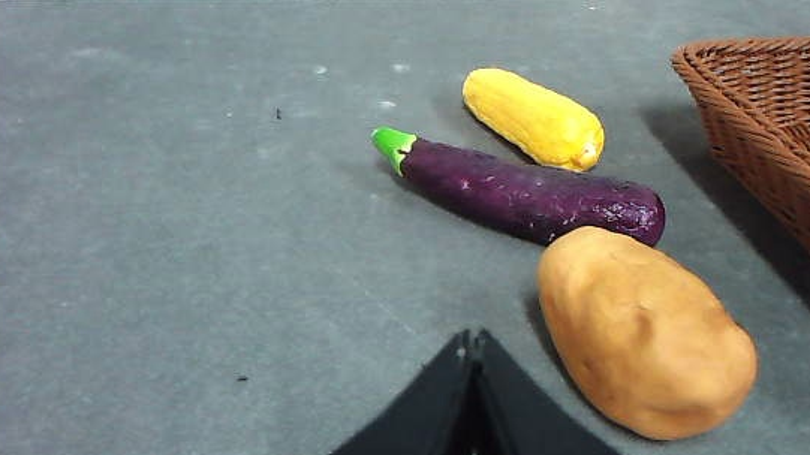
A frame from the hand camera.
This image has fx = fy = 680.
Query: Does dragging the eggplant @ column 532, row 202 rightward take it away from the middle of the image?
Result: Yes
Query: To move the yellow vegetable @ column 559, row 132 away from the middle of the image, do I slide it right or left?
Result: Right
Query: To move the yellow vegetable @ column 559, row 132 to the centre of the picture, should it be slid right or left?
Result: Left
